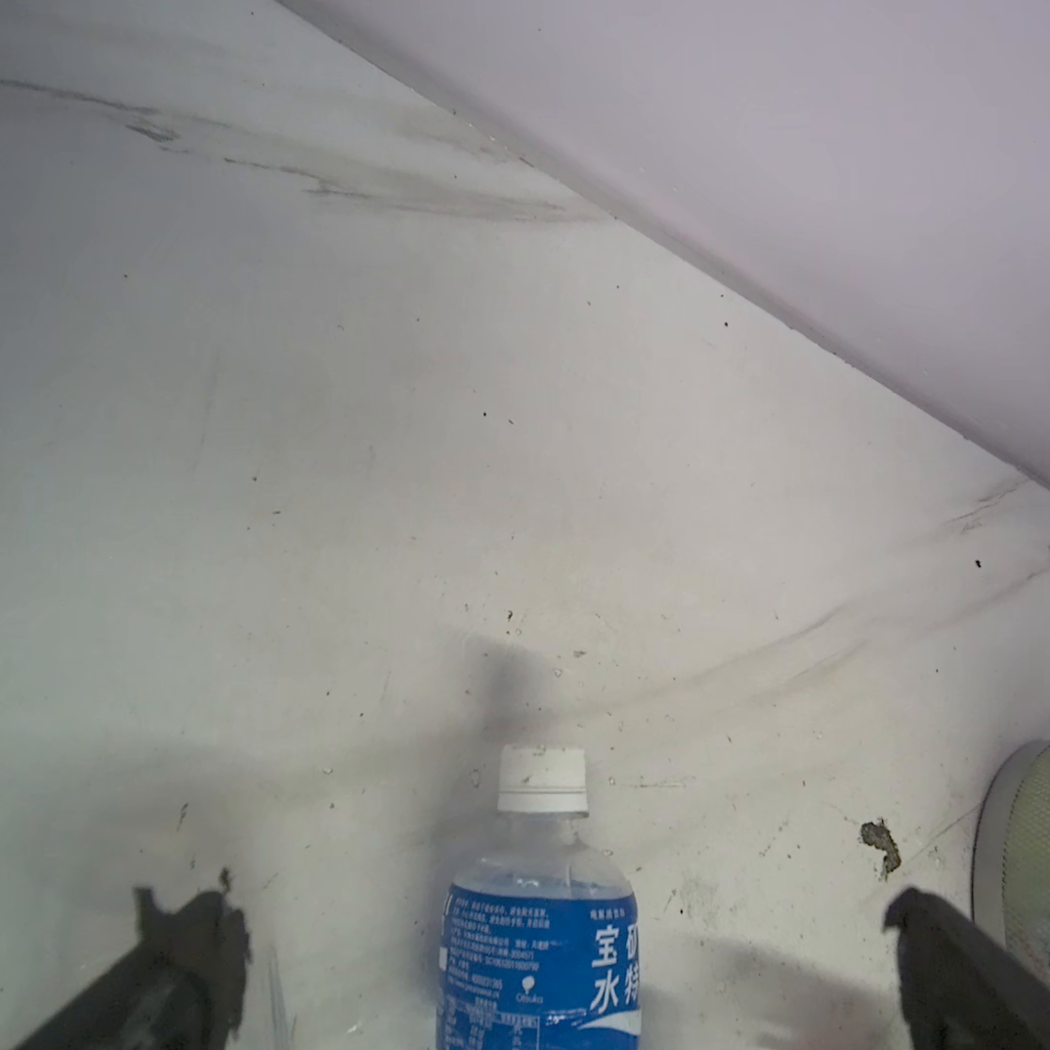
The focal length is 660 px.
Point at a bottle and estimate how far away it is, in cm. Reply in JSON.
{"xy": [542, 960], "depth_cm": 18.9}
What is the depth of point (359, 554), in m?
0.249
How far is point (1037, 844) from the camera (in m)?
0.356
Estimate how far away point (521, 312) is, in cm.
31.2
